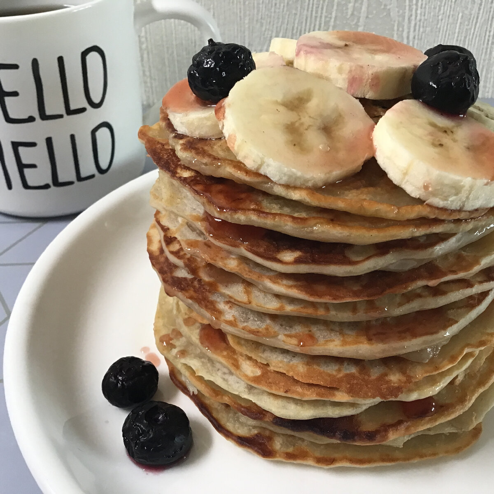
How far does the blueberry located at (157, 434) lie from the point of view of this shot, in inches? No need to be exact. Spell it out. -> seven inches
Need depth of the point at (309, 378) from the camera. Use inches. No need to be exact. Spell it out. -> seven inches
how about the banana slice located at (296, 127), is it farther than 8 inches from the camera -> no
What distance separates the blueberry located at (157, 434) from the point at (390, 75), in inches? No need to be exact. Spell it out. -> four inches
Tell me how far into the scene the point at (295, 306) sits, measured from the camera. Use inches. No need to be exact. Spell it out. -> seven inches
